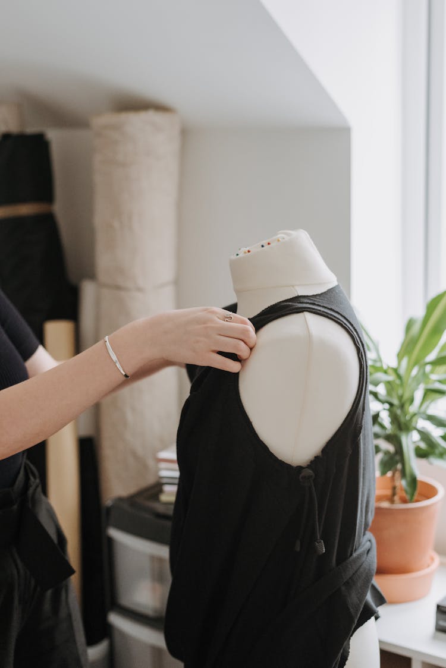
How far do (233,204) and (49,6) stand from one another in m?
0.75

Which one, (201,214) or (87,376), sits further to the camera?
(201,214)

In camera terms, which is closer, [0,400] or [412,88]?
[0,400]

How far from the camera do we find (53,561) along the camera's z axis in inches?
51.6

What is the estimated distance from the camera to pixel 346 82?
1822mm

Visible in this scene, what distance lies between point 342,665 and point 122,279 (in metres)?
1.36

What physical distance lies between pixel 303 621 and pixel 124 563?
1.04m

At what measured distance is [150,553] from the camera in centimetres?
187

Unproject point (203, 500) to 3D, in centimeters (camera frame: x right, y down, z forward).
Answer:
(-3, 26, 109)

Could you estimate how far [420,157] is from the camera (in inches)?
84.4

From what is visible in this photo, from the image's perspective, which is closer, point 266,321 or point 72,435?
point 266,321

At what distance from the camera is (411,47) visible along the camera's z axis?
6.91ft

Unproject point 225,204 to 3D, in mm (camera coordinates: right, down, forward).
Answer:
(7, -408, 2174)

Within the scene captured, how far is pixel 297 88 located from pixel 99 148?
2.26 feet

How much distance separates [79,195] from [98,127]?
46 cm

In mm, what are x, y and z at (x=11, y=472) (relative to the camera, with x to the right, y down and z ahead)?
(-403, 265, 1320)

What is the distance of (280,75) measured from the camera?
1.71m

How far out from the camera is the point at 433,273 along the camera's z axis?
2172mm

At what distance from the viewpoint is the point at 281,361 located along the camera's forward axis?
0.99 m

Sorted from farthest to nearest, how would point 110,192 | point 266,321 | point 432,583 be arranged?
point 110,192 → point 432,583 → point 266,321

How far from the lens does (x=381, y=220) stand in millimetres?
2057

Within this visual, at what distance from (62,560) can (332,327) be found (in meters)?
0.71

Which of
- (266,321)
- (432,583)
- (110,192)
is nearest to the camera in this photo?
(266,321)
